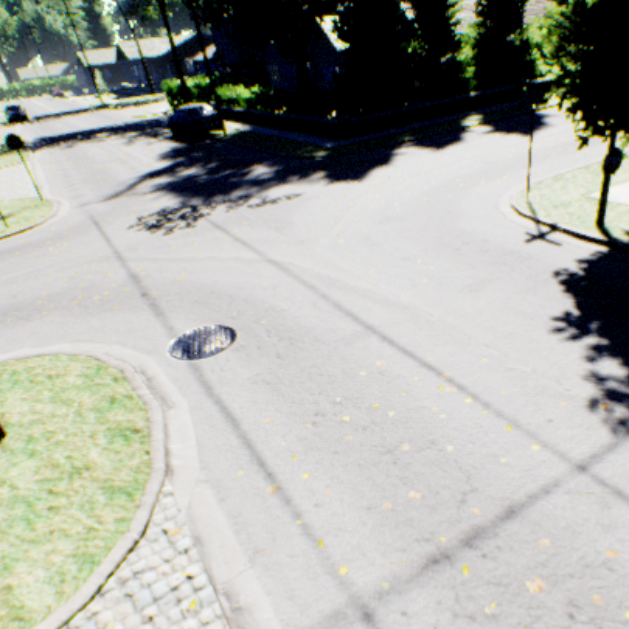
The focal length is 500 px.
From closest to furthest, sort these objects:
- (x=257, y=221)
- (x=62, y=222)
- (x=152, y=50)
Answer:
1. (x=257, y=221)
2. (x=62, y=222)
3. (x=152, y=50)

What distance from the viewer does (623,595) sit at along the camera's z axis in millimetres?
3515

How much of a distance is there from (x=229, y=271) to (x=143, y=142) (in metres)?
25.4

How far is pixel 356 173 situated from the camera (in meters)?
18.2

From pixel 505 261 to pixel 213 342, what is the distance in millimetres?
5797

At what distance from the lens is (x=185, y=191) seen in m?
19.4

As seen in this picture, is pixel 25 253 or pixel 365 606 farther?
pixel 25 253

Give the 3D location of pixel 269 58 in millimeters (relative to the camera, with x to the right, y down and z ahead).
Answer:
(-3578, -22895, 49240)

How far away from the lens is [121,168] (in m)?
25.8

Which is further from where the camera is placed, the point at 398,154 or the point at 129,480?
the point at 398,154

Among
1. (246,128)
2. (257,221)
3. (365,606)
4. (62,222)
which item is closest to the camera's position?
(365,606)

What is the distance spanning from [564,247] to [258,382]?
6.88 meters

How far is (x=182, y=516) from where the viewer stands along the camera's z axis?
5291mm

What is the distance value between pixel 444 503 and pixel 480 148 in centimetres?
1727

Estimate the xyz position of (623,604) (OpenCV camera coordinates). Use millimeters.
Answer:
(2477, 2325, 3452)

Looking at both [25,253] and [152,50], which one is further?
[152,50]

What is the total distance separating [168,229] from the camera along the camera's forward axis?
1535 centimetres

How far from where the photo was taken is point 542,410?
5649mm

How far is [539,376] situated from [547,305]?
210 centimetres

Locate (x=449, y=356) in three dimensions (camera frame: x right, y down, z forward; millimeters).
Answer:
(2005, 627, 7061)

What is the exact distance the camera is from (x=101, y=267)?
1311 cm

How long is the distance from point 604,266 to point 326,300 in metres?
5.24

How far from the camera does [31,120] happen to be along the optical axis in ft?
208
